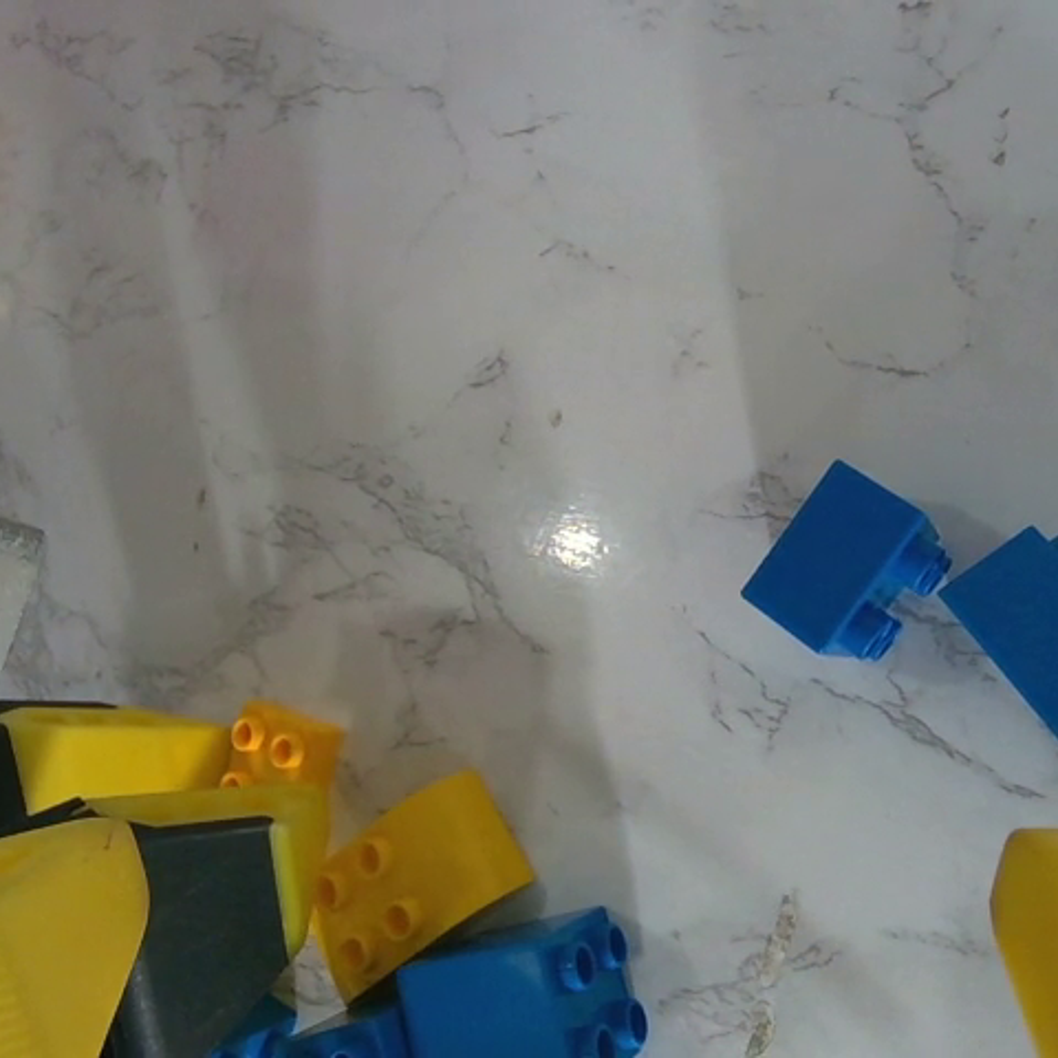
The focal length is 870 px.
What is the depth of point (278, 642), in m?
0.264
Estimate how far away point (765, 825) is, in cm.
18.8
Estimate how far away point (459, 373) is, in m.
0.245
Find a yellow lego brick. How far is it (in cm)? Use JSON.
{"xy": [439, 858], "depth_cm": 20.7}
